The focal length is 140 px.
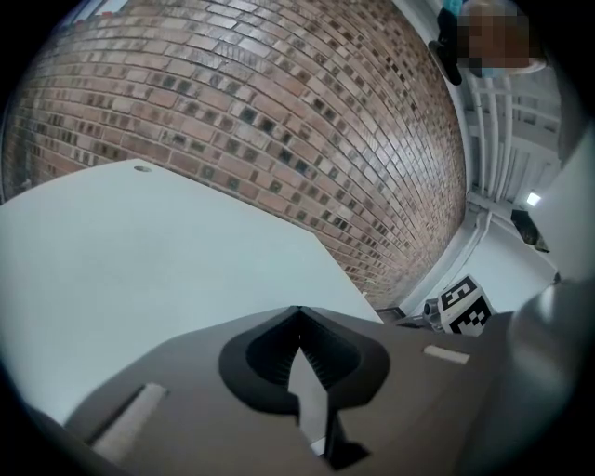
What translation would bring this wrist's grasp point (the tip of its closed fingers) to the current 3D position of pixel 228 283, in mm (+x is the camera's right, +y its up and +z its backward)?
(-107, -13, -75)

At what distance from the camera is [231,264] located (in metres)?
0.220

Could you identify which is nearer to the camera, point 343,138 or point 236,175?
point 236,175

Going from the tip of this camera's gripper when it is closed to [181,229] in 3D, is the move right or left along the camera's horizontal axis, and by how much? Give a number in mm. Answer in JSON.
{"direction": "left", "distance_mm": 214}

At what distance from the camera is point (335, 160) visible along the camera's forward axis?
0.550 meters

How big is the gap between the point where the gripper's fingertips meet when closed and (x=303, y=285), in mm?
184

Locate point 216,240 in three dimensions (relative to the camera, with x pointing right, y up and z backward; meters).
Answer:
(-0.155, -0.006, -0.247)

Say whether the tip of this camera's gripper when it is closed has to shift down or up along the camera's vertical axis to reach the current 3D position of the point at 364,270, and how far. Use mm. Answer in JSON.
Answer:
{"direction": "down", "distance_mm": 218}

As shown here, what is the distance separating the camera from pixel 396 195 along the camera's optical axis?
0.774 metres

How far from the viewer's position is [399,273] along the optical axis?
1.419 meters

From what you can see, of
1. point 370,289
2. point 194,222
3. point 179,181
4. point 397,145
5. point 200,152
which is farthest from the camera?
point 370,289

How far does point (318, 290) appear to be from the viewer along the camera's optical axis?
301 millimetres

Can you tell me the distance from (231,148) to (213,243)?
37.4 cm

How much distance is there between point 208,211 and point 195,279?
21.8 centimetres

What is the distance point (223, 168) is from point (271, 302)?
1.561 feet

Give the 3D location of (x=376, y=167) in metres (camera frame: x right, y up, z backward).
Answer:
(0.410, 0.362, -0.627)

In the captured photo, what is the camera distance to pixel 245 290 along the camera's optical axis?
19.3 cm

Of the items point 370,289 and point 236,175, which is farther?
point 370,289

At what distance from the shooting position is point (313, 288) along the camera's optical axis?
299 mm

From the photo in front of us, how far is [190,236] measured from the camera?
21.0 centimetres

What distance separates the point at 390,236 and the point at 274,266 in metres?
1.031

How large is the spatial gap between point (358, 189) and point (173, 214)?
0.738 metres

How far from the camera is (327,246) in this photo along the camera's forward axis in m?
0.795

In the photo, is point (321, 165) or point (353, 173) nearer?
point (321, 165)

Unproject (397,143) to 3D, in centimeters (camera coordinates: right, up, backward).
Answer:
(55.4, 51.8, -58.8)

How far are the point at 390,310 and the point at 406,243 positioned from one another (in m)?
1.838

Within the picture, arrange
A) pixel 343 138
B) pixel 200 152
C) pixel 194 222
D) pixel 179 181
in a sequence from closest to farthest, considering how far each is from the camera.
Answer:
pixel 194 222, pixel 179 181, pixel 200 152, pixel 343 138
